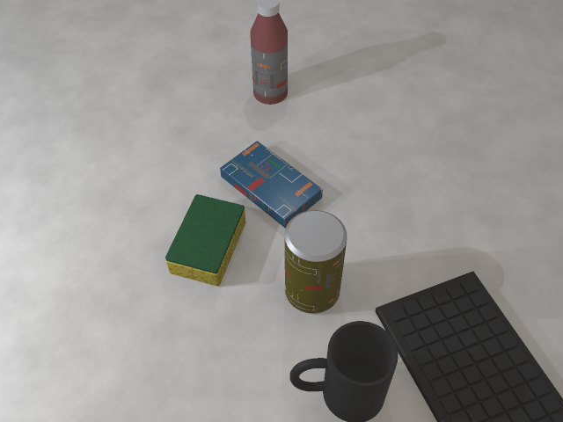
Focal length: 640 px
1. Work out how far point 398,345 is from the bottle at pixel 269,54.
433 mm
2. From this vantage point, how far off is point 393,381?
706 mm
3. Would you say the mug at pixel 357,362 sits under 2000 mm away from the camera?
yes
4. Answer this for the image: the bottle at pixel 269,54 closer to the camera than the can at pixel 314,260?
no
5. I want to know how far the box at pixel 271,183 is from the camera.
848 mm
